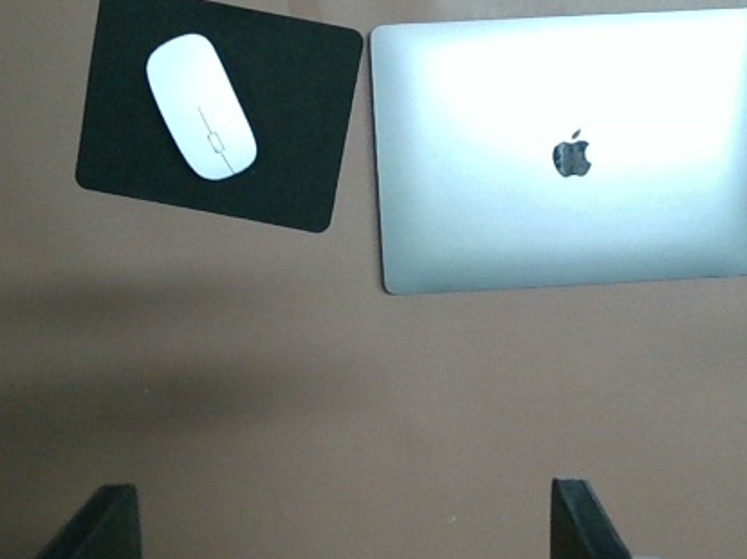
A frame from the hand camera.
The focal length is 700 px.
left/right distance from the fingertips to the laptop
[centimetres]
13.8 cm right
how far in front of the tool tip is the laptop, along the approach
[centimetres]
39.2 cm
